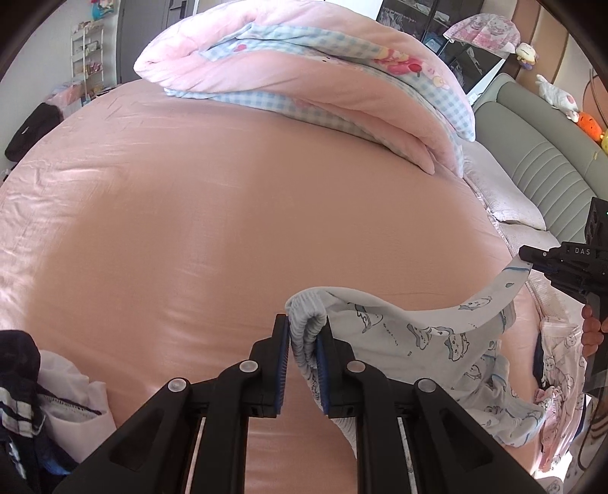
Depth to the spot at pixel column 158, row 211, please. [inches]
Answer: About 10.7in from the camera.
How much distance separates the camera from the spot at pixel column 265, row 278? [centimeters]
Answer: The depth is 25.3cm.
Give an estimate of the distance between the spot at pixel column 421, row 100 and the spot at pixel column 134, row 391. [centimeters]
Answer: Somewhere around 72.3cm.
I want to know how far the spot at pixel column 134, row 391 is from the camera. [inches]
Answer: About 5.8in.
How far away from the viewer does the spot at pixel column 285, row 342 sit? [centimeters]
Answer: The spot at pixel column 285, row 342 sits about 9.1cm away.
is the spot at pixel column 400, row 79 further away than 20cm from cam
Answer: yep
